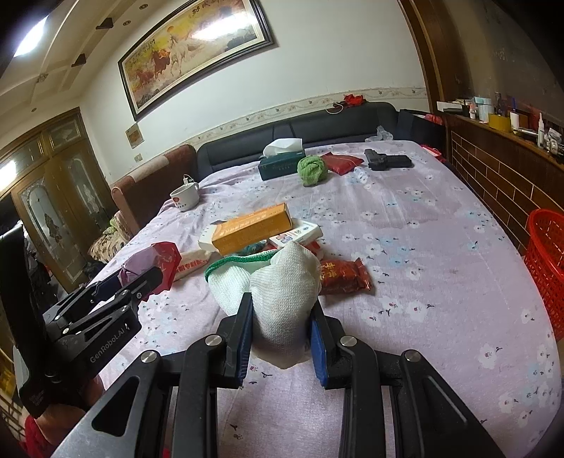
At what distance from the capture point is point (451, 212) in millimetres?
266

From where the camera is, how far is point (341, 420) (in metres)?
0.12

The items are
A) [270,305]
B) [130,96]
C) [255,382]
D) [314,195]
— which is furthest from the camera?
[130,96]

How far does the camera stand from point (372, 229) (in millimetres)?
301

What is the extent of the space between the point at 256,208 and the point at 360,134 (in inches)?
50.06

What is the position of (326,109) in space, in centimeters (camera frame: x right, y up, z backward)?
(37.5, 104.1, -141.4)

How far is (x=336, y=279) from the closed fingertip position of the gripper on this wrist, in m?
0.10

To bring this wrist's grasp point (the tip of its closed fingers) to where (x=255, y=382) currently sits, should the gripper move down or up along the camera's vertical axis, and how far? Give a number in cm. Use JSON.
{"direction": "down", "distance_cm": 8.9}

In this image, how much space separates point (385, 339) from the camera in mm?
167

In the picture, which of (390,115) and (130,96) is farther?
(130,96)

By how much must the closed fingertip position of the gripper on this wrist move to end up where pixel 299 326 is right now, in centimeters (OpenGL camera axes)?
(0.9, -0.2, 3.3)

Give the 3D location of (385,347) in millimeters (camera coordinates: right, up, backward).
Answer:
(96, -93, -160)

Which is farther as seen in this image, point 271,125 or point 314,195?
point 271,125

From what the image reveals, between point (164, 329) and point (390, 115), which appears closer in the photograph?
point (164, 329)

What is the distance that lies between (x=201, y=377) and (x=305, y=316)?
0.06 m

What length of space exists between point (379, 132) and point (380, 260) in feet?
4.38

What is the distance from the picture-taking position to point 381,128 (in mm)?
1196

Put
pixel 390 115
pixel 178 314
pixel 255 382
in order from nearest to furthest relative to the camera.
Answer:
pixel 255 382, pixel 178 314, pixel 390 115

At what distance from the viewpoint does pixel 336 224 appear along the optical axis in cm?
33.8

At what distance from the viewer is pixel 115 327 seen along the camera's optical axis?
96mm

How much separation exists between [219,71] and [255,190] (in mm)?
1753

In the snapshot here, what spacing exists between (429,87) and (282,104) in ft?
3.95

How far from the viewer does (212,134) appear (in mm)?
1896

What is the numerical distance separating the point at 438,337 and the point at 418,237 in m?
0.15

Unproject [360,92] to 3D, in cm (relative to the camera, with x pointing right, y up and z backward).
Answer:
(65.4, 119.9, -132.4)

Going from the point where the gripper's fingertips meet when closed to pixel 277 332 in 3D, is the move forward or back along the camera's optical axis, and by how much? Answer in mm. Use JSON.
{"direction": "back", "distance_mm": 35}

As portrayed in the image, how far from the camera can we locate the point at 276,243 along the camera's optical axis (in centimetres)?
24.3
